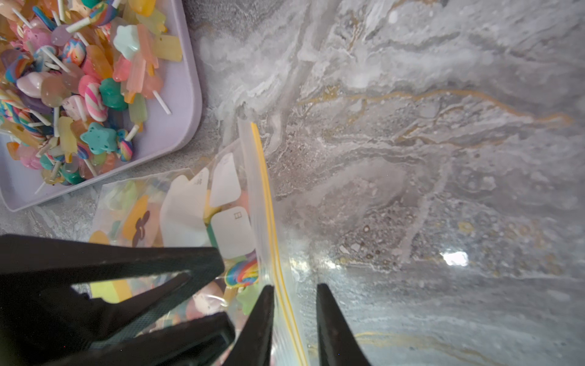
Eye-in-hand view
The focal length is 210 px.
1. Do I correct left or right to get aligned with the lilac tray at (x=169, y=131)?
I'm going with left.
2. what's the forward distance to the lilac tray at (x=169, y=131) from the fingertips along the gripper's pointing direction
Approx. 10.0 centimeters.
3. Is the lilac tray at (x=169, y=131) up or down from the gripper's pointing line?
The gripper should go up.
